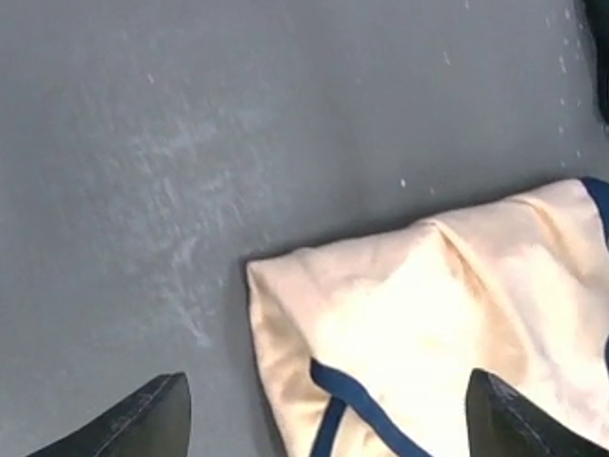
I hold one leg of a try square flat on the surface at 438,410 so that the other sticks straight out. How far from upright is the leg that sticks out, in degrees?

4

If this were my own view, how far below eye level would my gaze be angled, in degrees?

57

